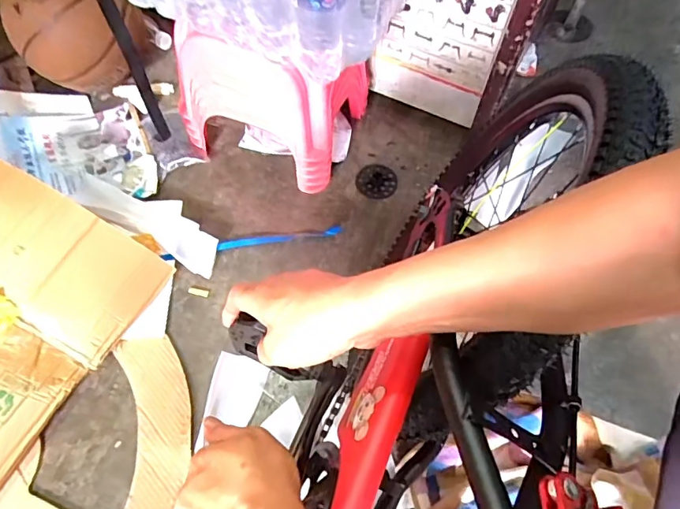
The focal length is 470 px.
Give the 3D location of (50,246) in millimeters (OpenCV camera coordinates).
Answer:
(-425, -12, 692)

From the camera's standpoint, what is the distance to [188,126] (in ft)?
2.768

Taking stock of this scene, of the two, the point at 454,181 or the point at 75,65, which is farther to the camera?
the point at 75,65

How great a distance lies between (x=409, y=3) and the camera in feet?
2.494

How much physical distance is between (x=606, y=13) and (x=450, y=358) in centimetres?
116.8

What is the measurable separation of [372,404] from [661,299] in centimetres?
21.8

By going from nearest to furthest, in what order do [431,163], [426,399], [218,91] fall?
[426,399] → [218,91] → [431,163]

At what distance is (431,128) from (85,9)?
25.70 inches

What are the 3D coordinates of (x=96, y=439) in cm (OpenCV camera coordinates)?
(-34.6, 26.3, 67.1)

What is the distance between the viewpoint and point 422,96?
3.010 ft

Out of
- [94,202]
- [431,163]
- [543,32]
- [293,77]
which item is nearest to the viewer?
[293,77]

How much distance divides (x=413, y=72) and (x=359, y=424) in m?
0.697

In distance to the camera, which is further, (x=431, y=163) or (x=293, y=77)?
(x=431, y=163)

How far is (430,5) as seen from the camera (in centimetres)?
75.0

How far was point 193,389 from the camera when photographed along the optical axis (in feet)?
2.290

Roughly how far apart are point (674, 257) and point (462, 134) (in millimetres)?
740

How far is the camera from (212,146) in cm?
91.7

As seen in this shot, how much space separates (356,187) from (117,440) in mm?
563

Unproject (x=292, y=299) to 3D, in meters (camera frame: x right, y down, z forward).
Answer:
(-0.033, 0.031, 0.330)

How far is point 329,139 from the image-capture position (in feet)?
2.536

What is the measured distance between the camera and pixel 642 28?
3.691ft

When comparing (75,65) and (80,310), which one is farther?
(75,65)

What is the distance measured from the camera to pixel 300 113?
0.720m
